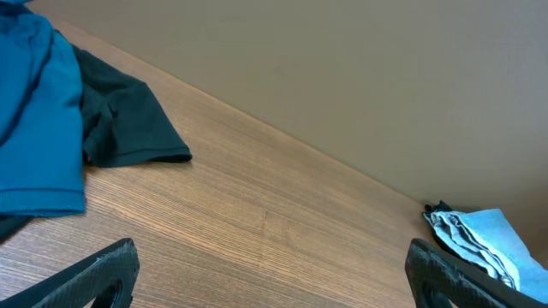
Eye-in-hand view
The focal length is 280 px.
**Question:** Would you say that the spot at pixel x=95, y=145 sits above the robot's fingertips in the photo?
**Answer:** yes

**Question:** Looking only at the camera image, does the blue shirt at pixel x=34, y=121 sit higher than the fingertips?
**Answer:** yes

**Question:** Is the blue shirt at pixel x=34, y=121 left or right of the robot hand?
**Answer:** left

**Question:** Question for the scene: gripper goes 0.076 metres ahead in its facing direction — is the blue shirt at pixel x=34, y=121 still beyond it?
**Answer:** yes

